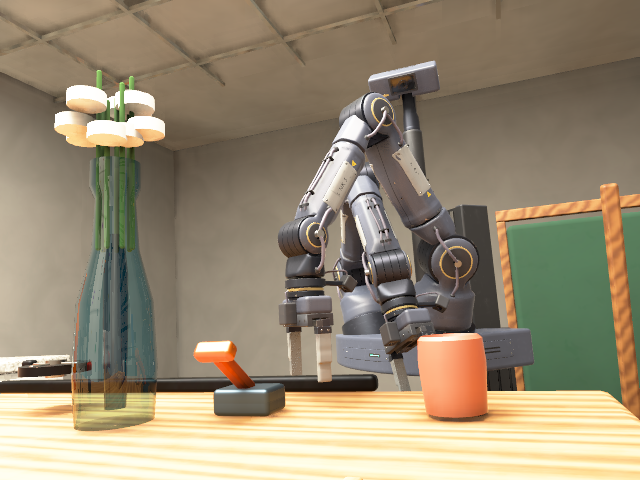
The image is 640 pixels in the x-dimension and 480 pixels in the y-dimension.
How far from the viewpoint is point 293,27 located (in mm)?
2846

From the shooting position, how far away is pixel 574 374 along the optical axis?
1587mm

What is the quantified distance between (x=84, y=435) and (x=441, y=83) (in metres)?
3.547

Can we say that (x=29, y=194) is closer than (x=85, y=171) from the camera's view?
Yes

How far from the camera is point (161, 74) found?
3195 millimetres

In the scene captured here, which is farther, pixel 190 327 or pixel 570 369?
pixel 190 327

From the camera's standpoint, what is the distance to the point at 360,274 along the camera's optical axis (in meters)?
1.378

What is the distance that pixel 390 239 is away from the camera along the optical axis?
37.93 inches

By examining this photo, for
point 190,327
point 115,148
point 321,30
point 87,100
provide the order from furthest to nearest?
point 190,327
point 321,30
point 115,148
point 87,100

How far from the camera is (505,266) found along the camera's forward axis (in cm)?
172.6

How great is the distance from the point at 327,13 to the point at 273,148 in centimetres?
181.8

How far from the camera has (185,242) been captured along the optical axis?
464.8cm

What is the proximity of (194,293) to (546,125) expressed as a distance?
10.712 feet

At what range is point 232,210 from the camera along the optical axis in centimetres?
451.0

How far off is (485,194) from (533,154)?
44.6cm

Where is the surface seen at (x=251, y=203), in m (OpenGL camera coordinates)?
(-0.619, 0.330, -4.450)

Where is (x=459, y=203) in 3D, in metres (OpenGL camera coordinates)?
(1.079, 0.282, -3.808)

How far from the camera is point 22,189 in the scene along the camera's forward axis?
318.5 cm

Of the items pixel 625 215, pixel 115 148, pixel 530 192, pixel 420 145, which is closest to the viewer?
pixel 115 148

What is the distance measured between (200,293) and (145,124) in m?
3.921

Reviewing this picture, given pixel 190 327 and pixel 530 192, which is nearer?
pixel 530 192

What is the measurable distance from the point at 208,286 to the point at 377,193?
362.6 cm

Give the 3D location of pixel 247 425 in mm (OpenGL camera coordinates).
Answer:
(-99, -253, -672)
